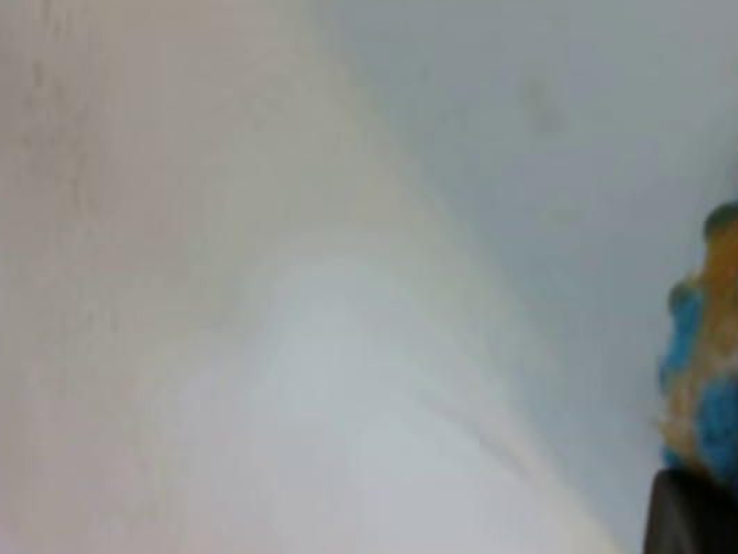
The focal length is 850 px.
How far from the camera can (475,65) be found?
14.1cm

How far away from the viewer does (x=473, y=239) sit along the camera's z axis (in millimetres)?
148

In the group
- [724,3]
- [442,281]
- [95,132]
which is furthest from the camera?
[95,132]

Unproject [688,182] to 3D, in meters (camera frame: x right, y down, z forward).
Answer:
(0.047, -0.014, 0.125)

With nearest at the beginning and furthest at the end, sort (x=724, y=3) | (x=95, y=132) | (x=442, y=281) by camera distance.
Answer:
(x=724, y=3)
(x=442, y=281)
(x=95, y=132)

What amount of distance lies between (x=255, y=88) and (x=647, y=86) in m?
0.08

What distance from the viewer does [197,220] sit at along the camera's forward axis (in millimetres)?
187

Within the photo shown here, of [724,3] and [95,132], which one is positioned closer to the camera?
[724,3]

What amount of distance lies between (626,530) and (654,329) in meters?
0.04

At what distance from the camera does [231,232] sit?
18.1 centimetres

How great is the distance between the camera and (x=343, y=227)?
16.4 centimetres

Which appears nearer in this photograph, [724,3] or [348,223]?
[724,3]

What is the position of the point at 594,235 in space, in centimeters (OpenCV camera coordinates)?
(3.6, -0.7, 13.5)

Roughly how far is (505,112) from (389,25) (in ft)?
0.09

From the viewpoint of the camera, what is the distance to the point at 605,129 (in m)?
0.13

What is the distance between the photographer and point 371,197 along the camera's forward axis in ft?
0.52

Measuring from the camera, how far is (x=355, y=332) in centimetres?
16.7

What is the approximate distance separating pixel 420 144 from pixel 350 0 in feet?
0.09

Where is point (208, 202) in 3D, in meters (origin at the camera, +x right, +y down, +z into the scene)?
(-0.034, -0.016, 0.184)

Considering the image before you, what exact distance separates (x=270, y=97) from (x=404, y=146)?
0.03 metres

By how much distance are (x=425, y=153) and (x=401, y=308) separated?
0.097 ft

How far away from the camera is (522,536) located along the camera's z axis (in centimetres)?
15.5
